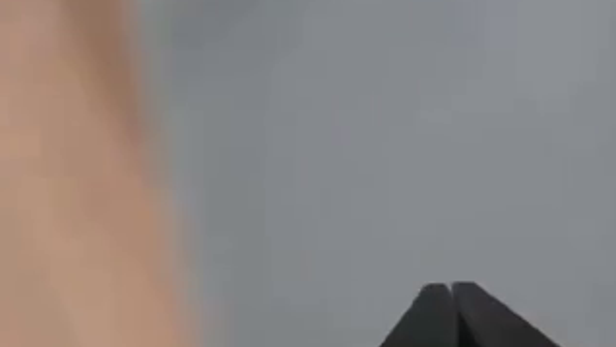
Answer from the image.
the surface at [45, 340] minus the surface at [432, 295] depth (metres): 0.094
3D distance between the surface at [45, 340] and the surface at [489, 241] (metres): 0.131
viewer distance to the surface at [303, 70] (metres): 0.196
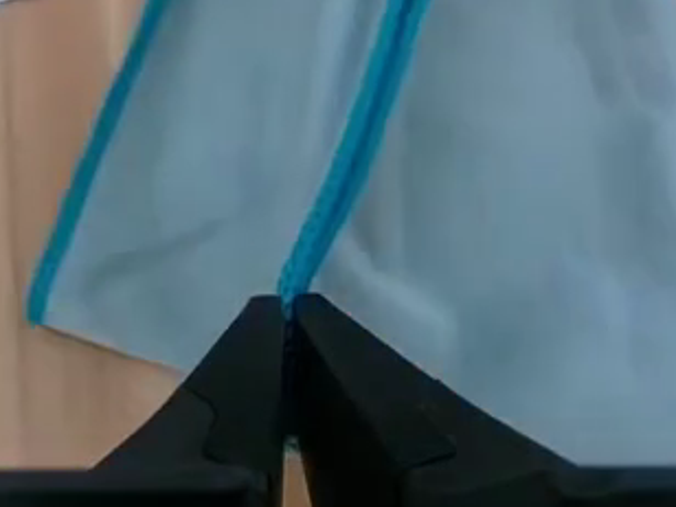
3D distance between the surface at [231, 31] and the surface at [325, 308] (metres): 0.137
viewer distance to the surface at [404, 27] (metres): 0.215
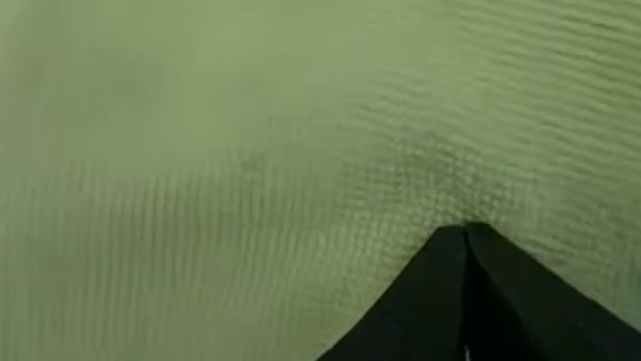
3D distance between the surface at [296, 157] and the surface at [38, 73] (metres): 0.047
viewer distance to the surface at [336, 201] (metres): 0.107
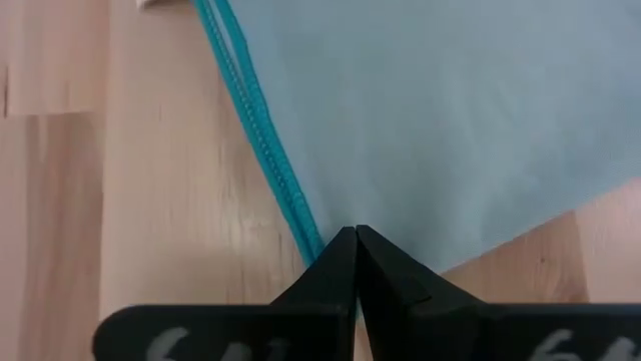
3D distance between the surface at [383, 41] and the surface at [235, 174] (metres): 0.076
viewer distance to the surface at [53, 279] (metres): 0.113
